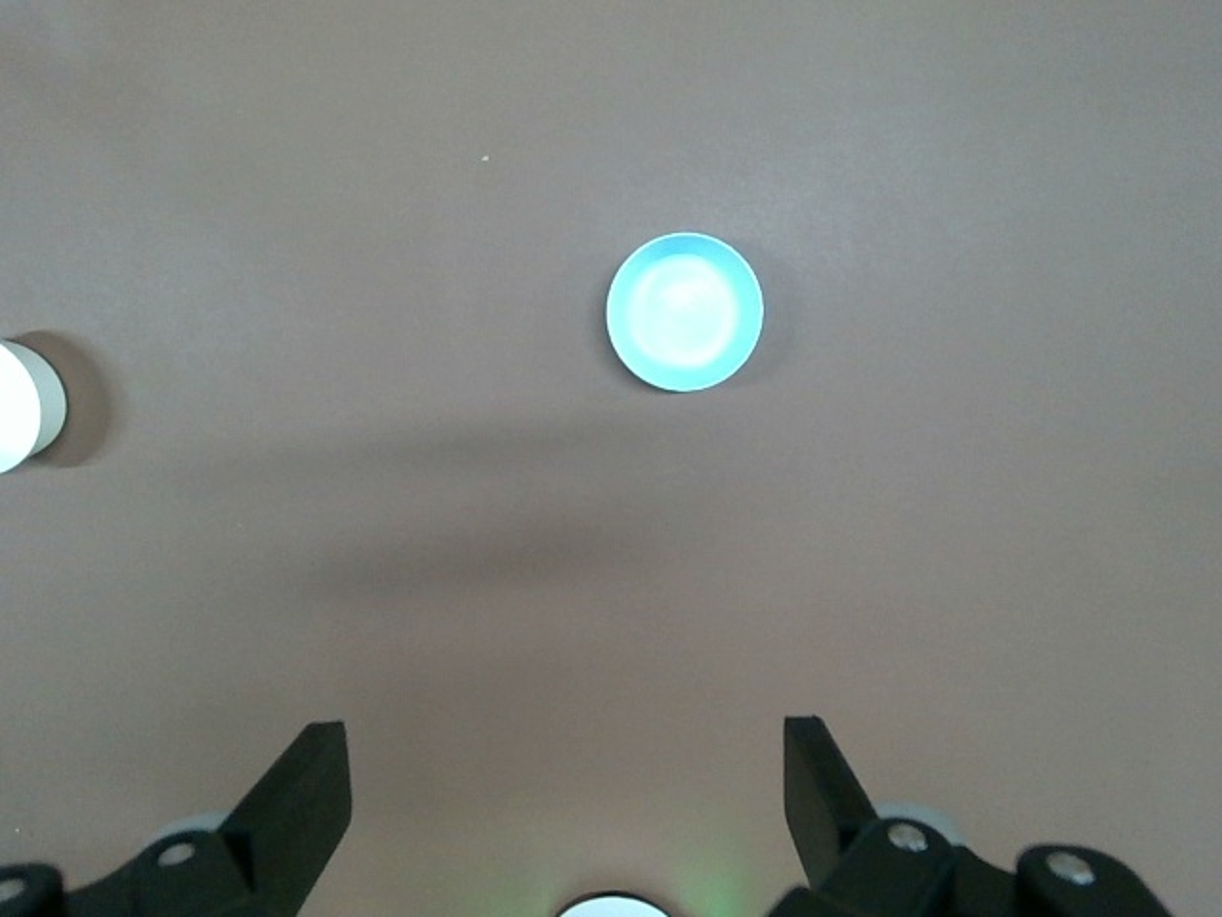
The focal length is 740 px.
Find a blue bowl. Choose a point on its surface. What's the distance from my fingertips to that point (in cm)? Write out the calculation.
Where the fingertips would meet: at (567, 730), depth ~ 16.4 cm
Blue bowl: at (684, 312), depth ~ 60.5 cm
Forward = object depth - fingertip depth = 60.5 - 16.4 = 44.1 cm
Right of the fingertips ~ 6.7 cm
Down from the fingertips ~ -18.2 cm
Total distance = sqrt(forward**2 + right**2 + down**2) = sqrt(44.1**2 + 6.7**2 + (-18.2)**2) = 48.2 cm
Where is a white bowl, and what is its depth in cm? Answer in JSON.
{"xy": [21, 405], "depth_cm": 58.0}
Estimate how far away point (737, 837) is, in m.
0.705
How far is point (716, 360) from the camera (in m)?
0.605
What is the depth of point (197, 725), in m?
0.704
